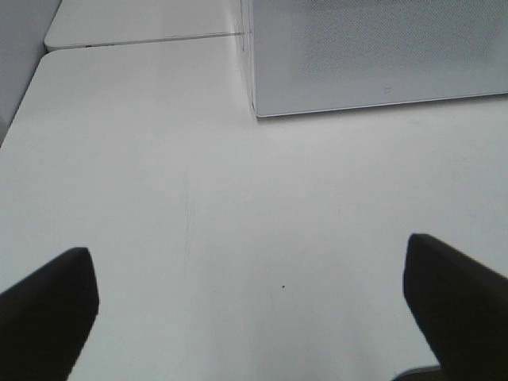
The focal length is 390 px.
### what's the in-plane offset to the microwave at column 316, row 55 from the tool tip's line
Give it in meters.
0.080m to the right, 0.038m up

### How far must I push the gripper forward so the fingertips line up with the microwave? Give it in meters.
0.377m

